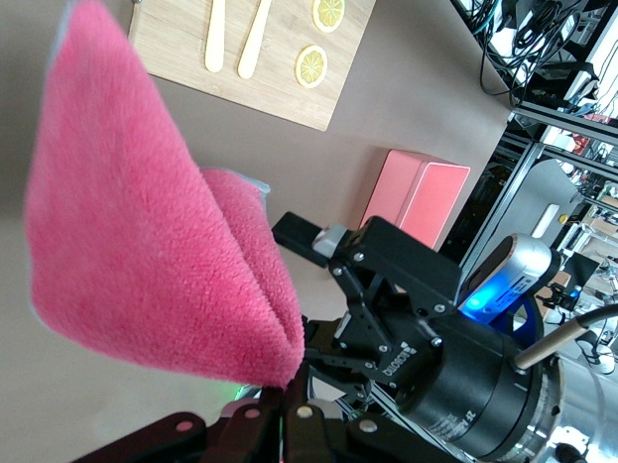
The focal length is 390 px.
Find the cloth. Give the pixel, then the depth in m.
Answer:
(150,233), 0.147 m

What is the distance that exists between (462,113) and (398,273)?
930 millimetres

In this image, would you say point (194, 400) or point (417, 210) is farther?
point (417, 210)

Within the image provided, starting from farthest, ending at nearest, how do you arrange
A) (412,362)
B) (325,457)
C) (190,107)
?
(190,107), (412,362), (325,457)

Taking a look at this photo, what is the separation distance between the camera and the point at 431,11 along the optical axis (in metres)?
0.732

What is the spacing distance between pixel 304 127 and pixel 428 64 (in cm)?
35.4

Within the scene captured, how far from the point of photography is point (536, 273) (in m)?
0.269

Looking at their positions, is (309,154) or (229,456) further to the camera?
(309,154)

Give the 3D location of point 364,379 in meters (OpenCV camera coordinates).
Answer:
(0.043, 0.113, 0.292)

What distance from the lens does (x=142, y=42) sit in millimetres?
409

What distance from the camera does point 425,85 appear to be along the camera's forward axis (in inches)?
33.00

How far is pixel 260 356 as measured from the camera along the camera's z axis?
0.141 m

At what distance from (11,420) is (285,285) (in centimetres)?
58.9

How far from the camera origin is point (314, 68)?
58.9cm

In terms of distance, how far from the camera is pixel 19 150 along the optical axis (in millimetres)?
385

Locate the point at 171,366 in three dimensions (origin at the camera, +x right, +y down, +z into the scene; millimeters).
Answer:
(-52, 51, 145)

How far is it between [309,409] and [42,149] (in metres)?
0.148

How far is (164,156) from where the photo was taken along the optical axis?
15.3 cm
